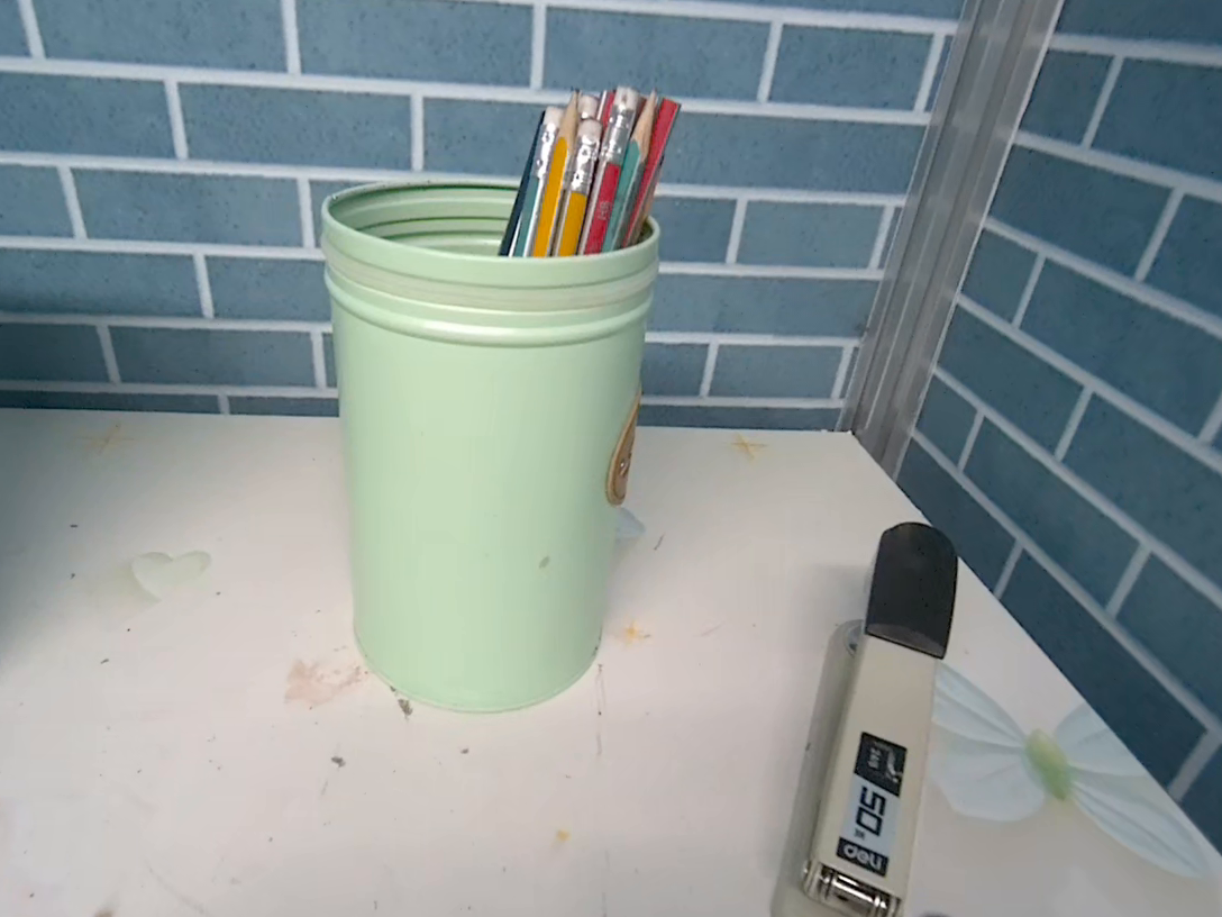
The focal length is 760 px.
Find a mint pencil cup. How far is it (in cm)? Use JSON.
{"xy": [486, 351], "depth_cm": 22.0}
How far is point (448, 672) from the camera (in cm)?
27.9
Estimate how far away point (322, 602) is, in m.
0.332
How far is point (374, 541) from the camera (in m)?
0.269
